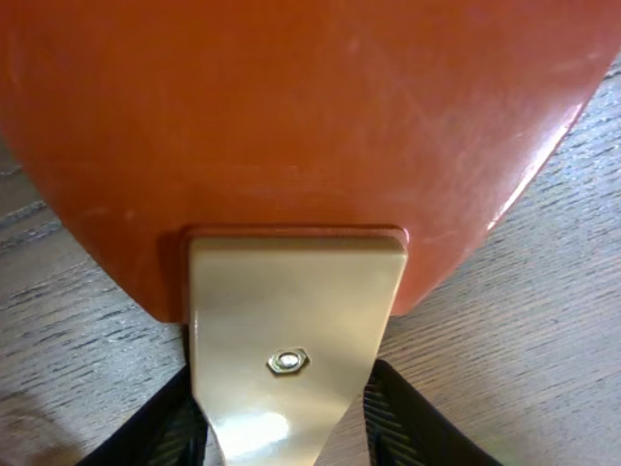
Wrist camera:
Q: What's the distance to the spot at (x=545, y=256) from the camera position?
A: 3.8in
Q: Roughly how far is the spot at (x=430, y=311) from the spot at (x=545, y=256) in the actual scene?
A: 1.1in
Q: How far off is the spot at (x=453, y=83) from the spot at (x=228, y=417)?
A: 2.8in
